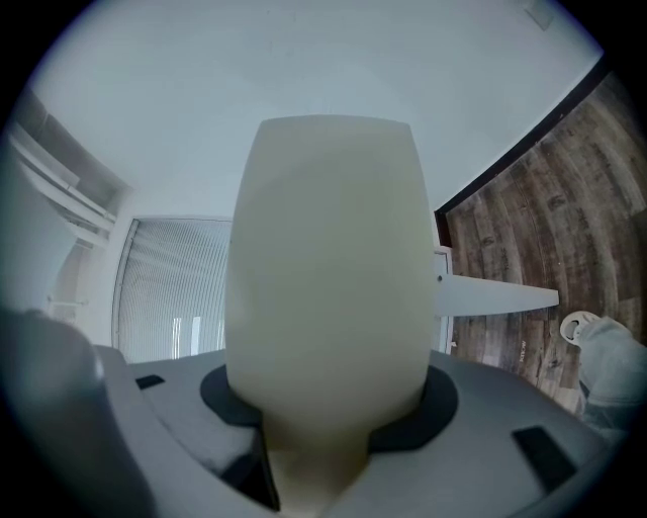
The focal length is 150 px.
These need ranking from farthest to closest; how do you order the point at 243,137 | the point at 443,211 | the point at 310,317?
the point at 443,211 → the point at 243,137 → the point at 310,317

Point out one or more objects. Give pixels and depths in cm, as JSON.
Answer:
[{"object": "slab", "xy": [325, 264], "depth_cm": 5.9}]

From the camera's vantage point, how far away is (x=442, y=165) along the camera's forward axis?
1.852ft

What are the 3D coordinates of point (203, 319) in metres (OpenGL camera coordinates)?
(-0.634, -0.299, -0.652)

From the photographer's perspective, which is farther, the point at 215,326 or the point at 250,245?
the point at 215,326

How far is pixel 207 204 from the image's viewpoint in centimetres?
76.6

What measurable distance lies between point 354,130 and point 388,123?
26mm

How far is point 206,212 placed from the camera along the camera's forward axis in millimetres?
782

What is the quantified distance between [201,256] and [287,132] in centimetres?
93.6

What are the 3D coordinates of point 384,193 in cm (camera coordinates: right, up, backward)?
(2.7, 3.1, -6.4)

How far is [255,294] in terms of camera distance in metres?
0.058

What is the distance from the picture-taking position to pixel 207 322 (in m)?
0.651

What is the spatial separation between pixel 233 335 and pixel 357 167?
0.094m

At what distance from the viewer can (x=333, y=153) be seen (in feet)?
0.219

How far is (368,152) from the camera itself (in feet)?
0.220

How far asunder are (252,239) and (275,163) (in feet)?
0.129

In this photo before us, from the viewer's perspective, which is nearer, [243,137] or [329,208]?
[329,208]

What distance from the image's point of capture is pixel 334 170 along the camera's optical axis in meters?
0.065
